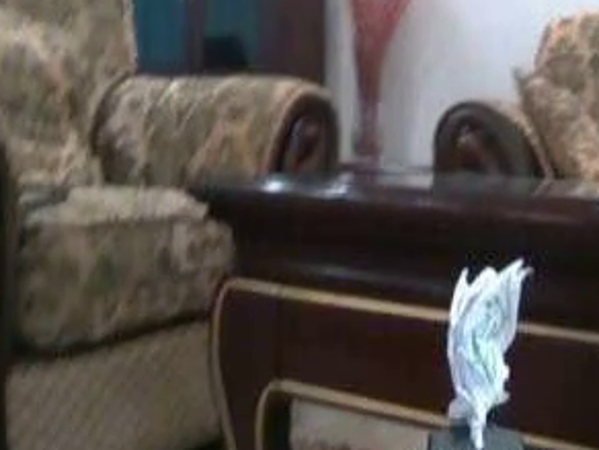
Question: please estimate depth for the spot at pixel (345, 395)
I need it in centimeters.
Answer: 80.6 centimeters

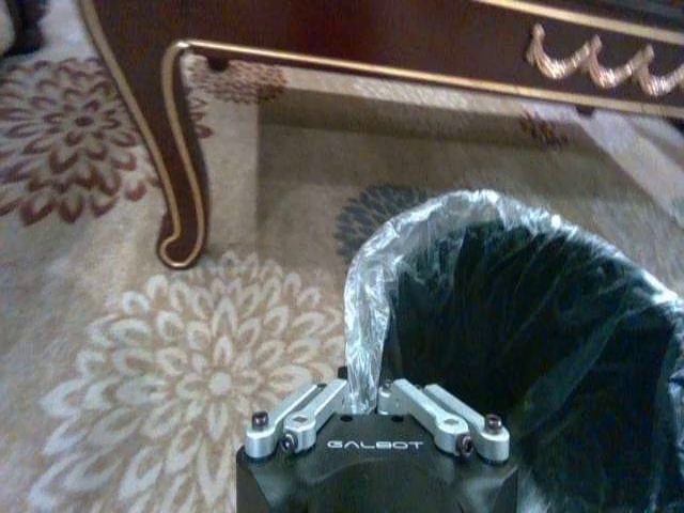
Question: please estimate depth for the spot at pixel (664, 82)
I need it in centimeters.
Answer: 61.2 centimeters

